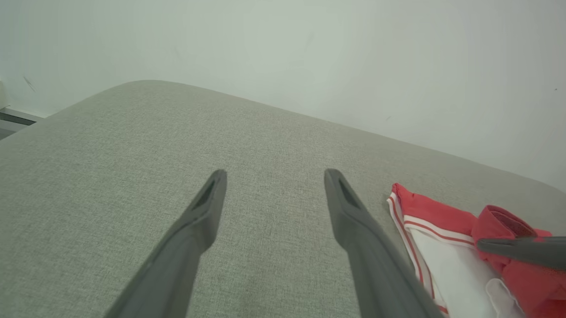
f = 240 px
For the spot at pixel (495, 44) versus the spot at pixel (117, 133), the deeper object is the spot at pixel (495, 44).
The distance from the camera to the spot at pixel (464, 92) is 24.5 inches.
The distance from the camera to the spot at pixel (373, 169) is 13.7 inches.
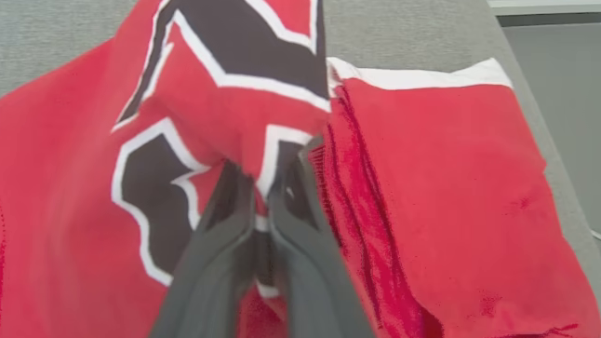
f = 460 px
For the spot at pixel (547, 204) versus the spot at pixel (554, 10), the deeper object is the spot at pixel (554, 10).
The distance from the camera to the spot at pixel (585, 98) is 31.7 inches.
The distance from the camera to the spot at pixel (457, 253) is 8.4 inches.
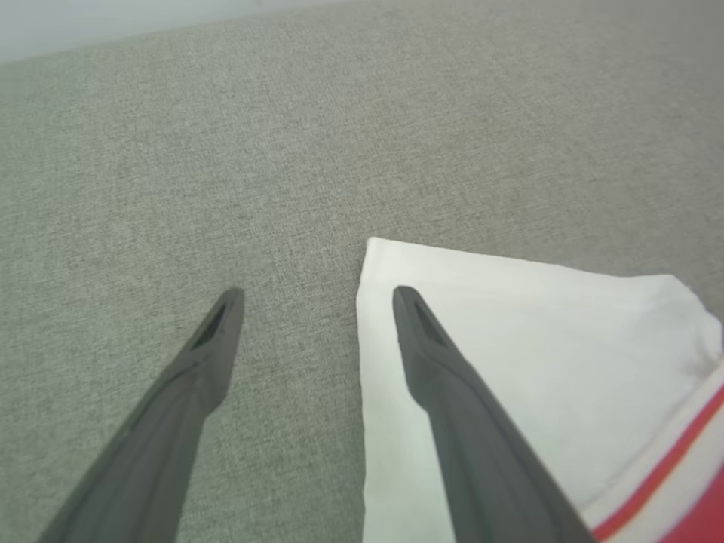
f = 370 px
For the spot at pixel (684, 188) versus the spot at pixel (104, 156), the deeper object is the spot at pixel (684, 188).
The distance from the camera to the spot at pixel (639, 256) is 7.0 inches.
The distance from the camera to the spot at pixel (134, 250) is 5.5 inches.
